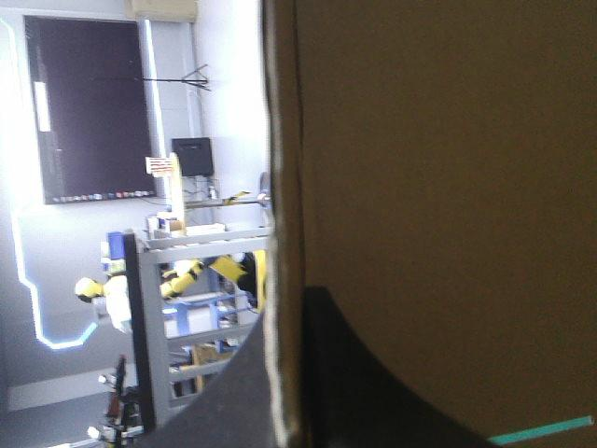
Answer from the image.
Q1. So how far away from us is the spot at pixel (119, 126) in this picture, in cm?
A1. The camera is 469.2cm from the spot at pixel (119, 126).

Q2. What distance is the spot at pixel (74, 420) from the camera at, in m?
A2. 4.238m.

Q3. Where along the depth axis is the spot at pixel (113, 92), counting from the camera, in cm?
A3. 463.6cm or so.

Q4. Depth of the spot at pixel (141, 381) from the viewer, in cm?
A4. The spot at pixel (141, 381) sits about 152.2cm away.

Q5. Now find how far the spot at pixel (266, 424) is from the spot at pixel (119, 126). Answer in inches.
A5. Best guess: 197.5in.

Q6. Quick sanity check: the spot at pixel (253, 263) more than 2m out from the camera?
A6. Yep.

